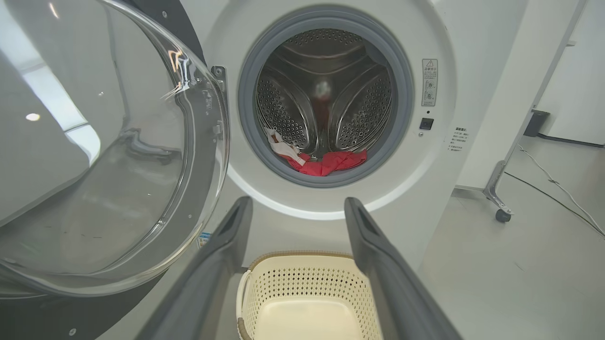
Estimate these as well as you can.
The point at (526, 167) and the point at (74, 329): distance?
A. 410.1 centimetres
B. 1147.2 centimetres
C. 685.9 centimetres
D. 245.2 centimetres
D
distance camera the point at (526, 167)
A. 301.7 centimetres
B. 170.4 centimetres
B
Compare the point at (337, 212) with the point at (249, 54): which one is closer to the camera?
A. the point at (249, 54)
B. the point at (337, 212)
A
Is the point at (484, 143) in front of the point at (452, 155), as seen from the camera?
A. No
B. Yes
A
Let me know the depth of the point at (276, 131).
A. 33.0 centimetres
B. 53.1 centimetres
B
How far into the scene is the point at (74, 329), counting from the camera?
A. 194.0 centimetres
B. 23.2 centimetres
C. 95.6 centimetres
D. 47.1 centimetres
B
